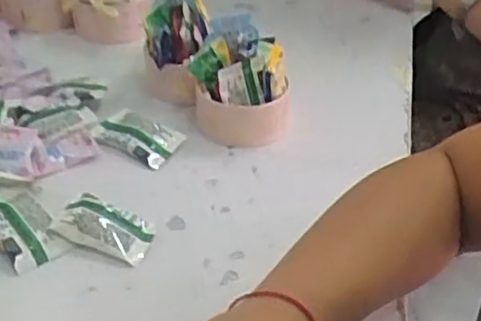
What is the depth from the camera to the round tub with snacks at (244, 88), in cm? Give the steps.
Opposite edges: (241, 12), (241, 148)
Real span parallel to the image plane ≈ 11.6 cm
Span in pixels = 148 − 12 = 136 px
Focal length ≈ 650 px
Depth = focal length × real span ÷ span in pixels = 650 × 11.6 ÷ 136 = 55.4 cm
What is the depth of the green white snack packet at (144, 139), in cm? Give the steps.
Opposite edges: (102, 119), (173, 155)
Real span parallel to the image plane ≈ 6.8 cm
Span in pixels = √((173 − 102)² + (155 − 119)²) = 80 px
Depth = focal length × real span ÷ span in pixels = 650 × 6.8 ÷ 80 = 55.2 cm
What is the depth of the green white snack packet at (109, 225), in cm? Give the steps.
Opposite edges: (61, 212), (148, 250)
Real span parallel to the image plane ≈ 6.8 cm
Span in pixels = √((148 − 61)² + (250 − 212)²) = 95 px
Depth = focal length × real span ÷ span in pixels = 650 × 6.8 ÷ 95 = 46.5 cm
